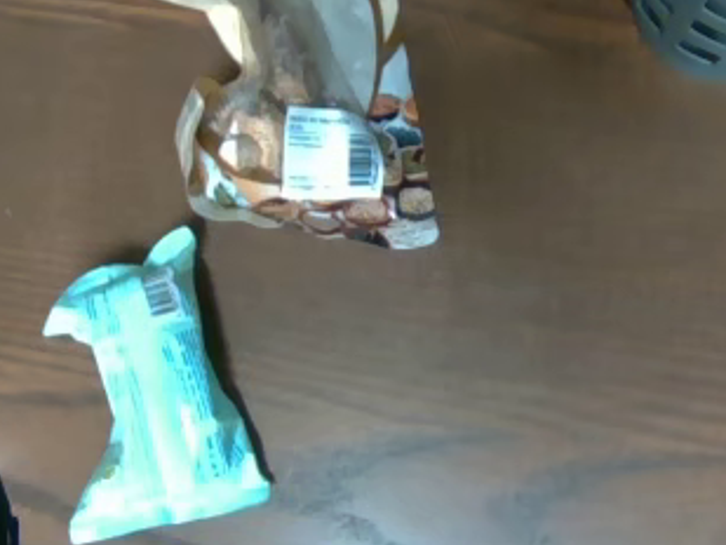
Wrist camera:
Operator: dist the spot at (229, 332) to the spot at (377, 22), in cm?
Robot: ~16.6 centimetres
Operator: How far away from the viewer does the spot at (377, 22) sit, in cm?
Robot: ~36.8 centimetres
Operator: What's the z-distance of the spot at (626, 198) from the camera, in cm?
Robot: ~35.1 centimetres
Operator: how far away is the spot at (433, 543) from the spot at (447, 501)
Report lengths in cm.
Robot: ~2.0 centimetres
